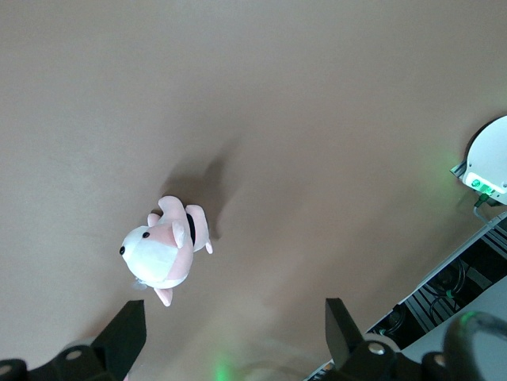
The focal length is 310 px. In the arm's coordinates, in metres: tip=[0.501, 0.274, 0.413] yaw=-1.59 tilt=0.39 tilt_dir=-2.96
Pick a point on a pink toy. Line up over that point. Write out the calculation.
Pink toy: at (157, 250)
Where the gripper would land: (225, 112)
Error right in the image ≈ -0.114 m
Error up in the image ≈ -0.166 m
Image right, in the arm's axes = (cos(yaw), sin(yaw)) = (cos(-1.59), sin(-1.59)) = (-0.019, -1.000)
Image up, in the arm's axes = (-sin(yaw), cos(yaw)) = (1.000, -0.019)
Move = error right × image right + error up × image up = -0.114 × (-0.019, -1.000) + (-0.166) × (1.000, -0.019) = (-0.164, 0.117) m
New position = tip + move = (0.501, 0.274) + (-0.164, 0.117) = (0.337, 0.391) m
Length of the move = √((-0.164)² + 0.117²) = 0.201 m
Lined up before moving (within 0.02 m)? 0.201 ≥ 0.02, so no
